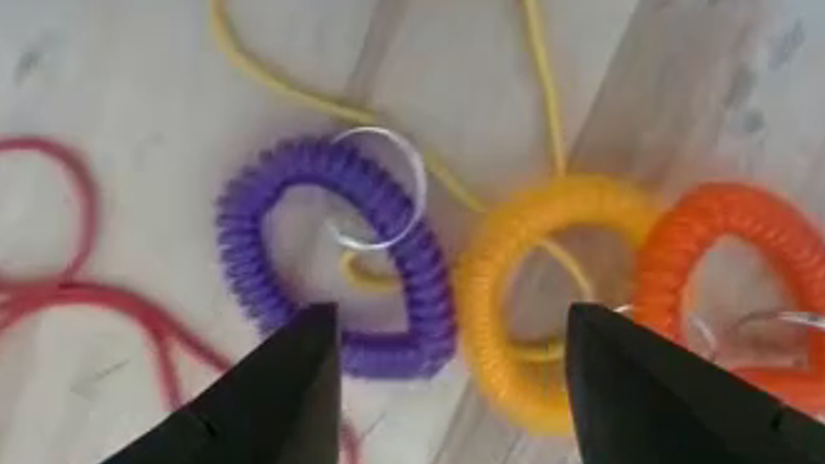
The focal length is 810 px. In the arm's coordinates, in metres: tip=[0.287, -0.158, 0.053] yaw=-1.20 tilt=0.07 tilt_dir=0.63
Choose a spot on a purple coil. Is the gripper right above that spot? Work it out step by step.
Purple coil: at (335, 258)
Spot straight below the gripper: (431, 207)
Error right in the image ≈ -0.020 m
Error up in the image ≈ -0.014 m
Image right, in the arm's axes = (cos(yaw), sin(yaw)) = (cos(-1.20), sin(-1.20)) = (0.362, -0.932)
Image up, in the arm's axes = (-sin(yaw), cos(yaw)) = (0.932, 0.362)
Move = error right × image right + error up × image up = -0.020 × (0.362, -0.932) + (-0.014) × (0.932, 0.362) = (-0.020, 0.014) m
Goal = tip + move = (0.287, -0.158) + (-0.020, 0.014) = (0.267, -0.144) m
Distance to move = √((-0.020)² + 0.014²) = 0.024 m
Lined up (within 0.02 m)? 0.024 ≥ 0.02, so no
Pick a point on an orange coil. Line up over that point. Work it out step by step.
Orange coil: at (741, 293)
Spot straight below the gripper: (431, 207)
Error right in the image ≈ 0.063 m
Error up in the image ≈ -0.017 m
Image right, in the arm's axes = (cos(yaw), sin(yaw)) = (cos(-1.20), sin(-1.20)) = (0.362, -0.932)
Image up, in the arm's axes = (-sin(yaw), cos(yaw)) = (0.932, 0.362)
Move = error right × image right + error up × image up = 0.063 × (0.362, -0.932) + (-0.017) × (0.932, 0.362) = (0.007, -0.065) m
Goal = tip + move = (0.287, -0.158) + (0.007, -0.065) = (0.294, -0.223) m
Distance to move = √(0.007² + (-0.065)²) = 0.065 m
Lined up to begin with (within 0.02 m)? 0.065 ≥ 0.02, so no
